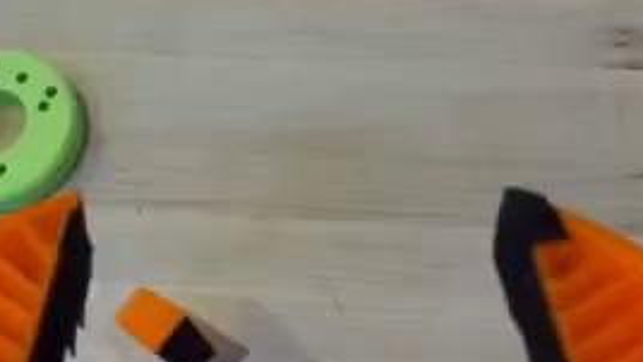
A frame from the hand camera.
How far off is the spot at (279, 312) from whoever took this picture (centimetres)?
42.6 centimetres
Please tell me the depth of the spot at (637, 200) as seen from the camera. In centimetres, please.
44.0 centimetres
What distance is there between the spot at (409, 322) and the spot at (68, 113) (centimetres)?
20.2 centimetres
If you measured from the camera, how much farther would the spot at (351, 5) be than the spot at (409, 322) (centimetres)?
6.4 centimetres
Find the depth of the spot at (200, 207). In centimetres, please.
44.7 centimetres
What distance is there between the spot at (200, 207) and the spot at (637, 200) (centimetres)?
21.7 centimetres
I'd like to know the distance between the spot at (351, 5) and the spot at (279, 312). In centimetres, please.
17.6 centimetres
Depth reading at the spot at (447, 3) (centimetres)?
48.5 centimetres
